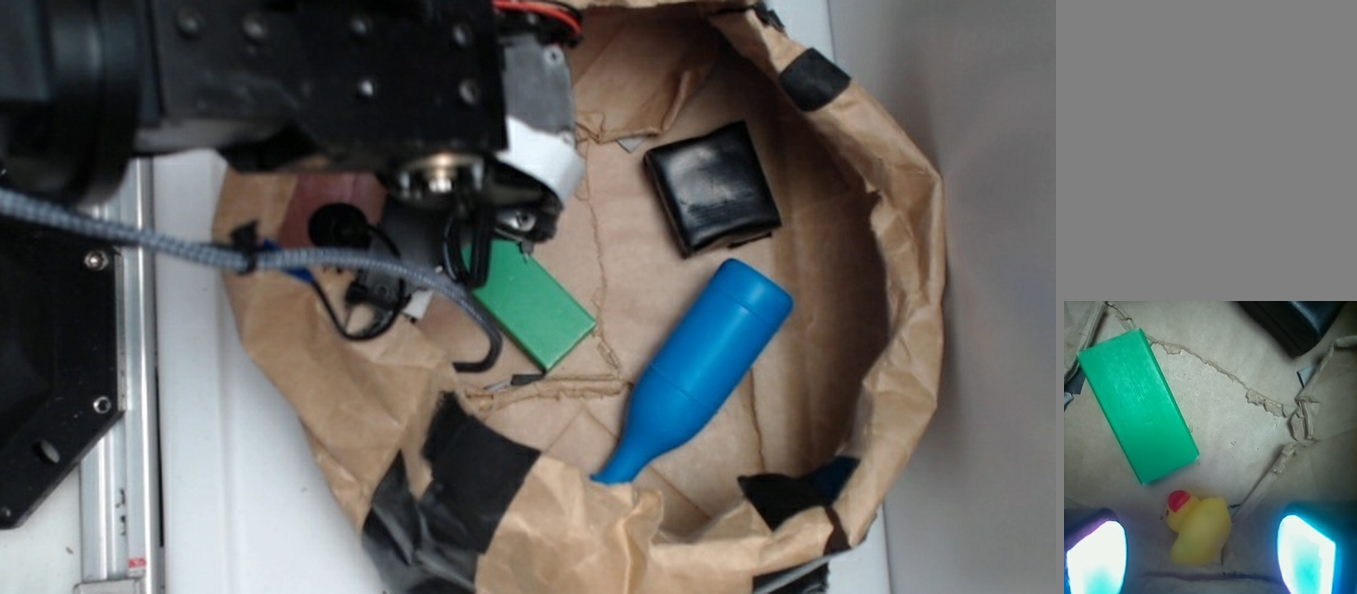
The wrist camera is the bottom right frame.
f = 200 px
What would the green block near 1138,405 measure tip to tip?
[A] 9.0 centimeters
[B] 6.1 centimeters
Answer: B
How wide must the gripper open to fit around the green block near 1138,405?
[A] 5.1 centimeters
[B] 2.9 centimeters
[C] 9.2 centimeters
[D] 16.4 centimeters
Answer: B
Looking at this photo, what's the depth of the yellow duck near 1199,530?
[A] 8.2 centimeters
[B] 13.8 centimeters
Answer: A
